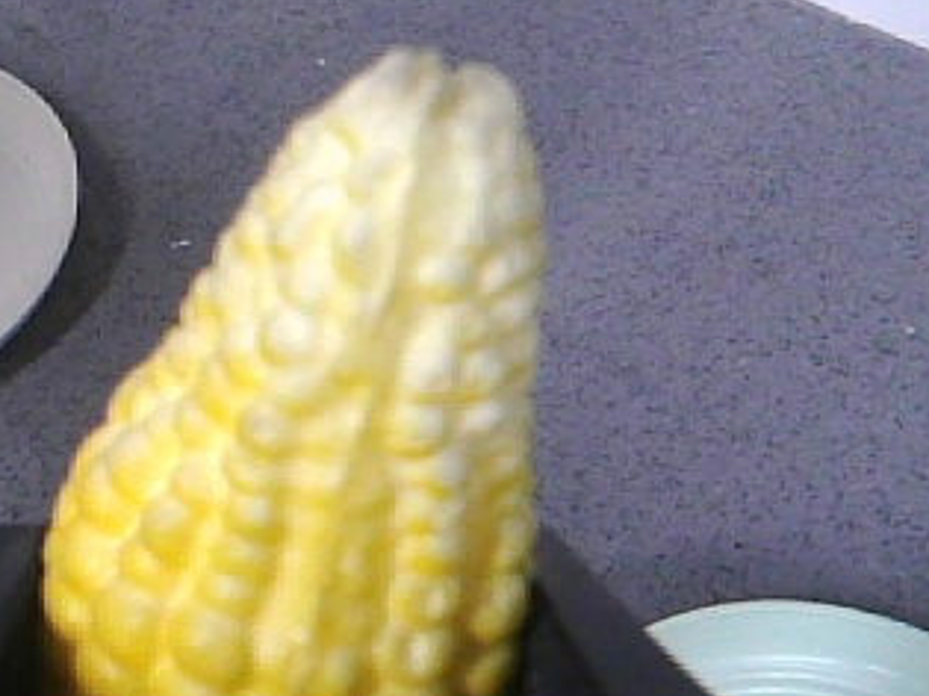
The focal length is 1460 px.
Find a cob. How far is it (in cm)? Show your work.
Position in the image: (287, 552)
Opposite edges: (53, 522), (529, 567)
Span in pixels = √((529 − 53)² + (567 − 522)²) = 478 px
Real span ≈ 3.5 cm
Depth = focal length × real span / span in pixels = 1460 × 3.5 / 478 = 10.7 cm
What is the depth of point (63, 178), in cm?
64.0
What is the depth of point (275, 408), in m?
0.10
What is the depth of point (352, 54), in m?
0.68
